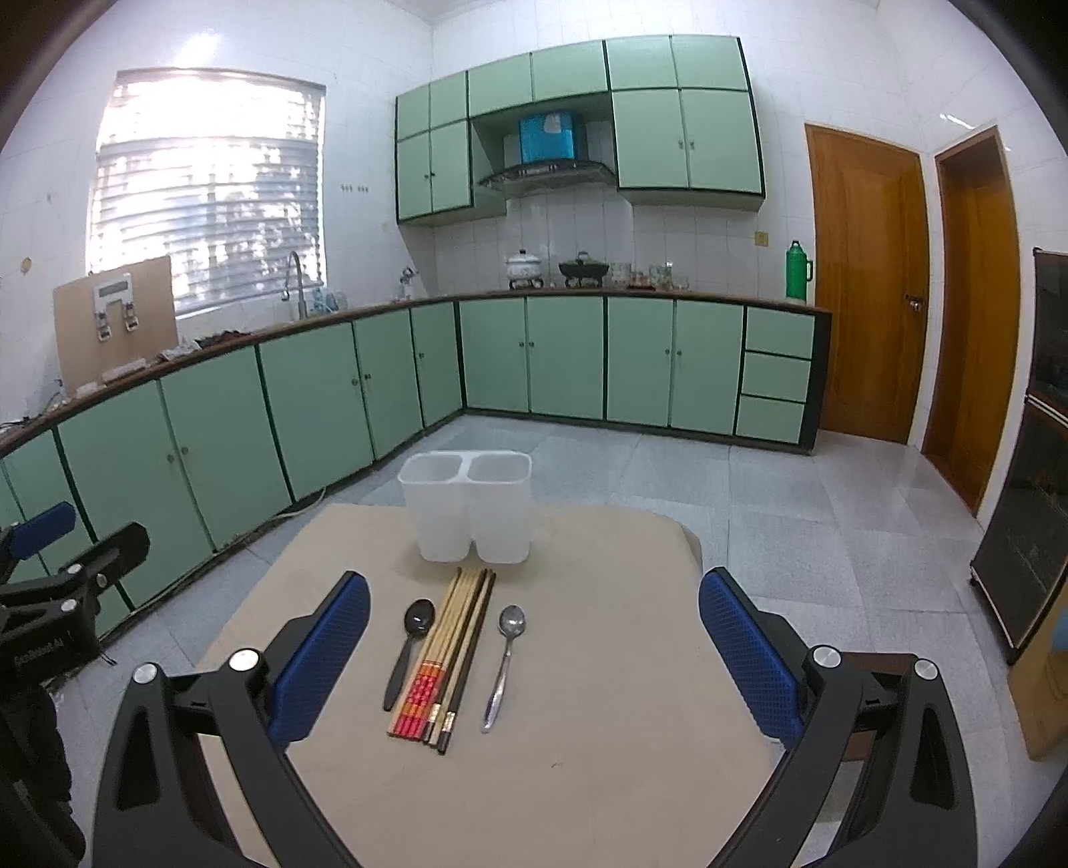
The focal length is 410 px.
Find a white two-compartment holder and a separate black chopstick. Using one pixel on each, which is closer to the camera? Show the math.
White two-compartment holder: at (461, 499), depth ≈ 45.6 cm
Separate black chopstick: at (476, 631), depth ≈ 39.1 cm
Comparison: 39.1 < 45.6
Closer: separate black chopstick
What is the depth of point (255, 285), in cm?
162.8
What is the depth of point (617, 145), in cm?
172.3
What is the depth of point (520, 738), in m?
0.28
